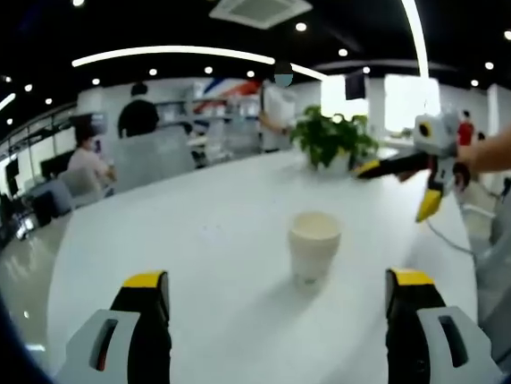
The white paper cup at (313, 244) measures 6cm across.
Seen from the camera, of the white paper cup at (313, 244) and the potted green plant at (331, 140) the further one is the potted green plant.
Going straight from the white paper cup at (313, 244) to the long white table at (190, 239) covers 31cm.
